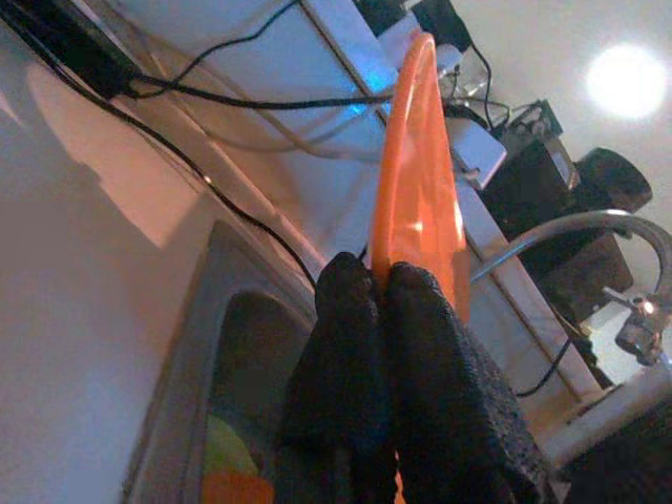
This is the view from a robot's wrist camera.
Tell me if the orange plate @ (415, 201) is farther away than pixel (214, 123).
Nope
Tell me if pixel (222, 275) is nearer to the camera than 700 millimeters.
Yep
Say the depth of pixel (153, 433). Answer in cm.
18.2
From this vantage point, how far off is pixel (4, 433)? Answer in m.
0.134
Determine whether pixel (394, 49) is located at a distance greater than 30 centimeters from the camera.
Yep
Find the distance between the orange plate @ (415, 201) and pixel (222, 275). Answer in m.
0.218
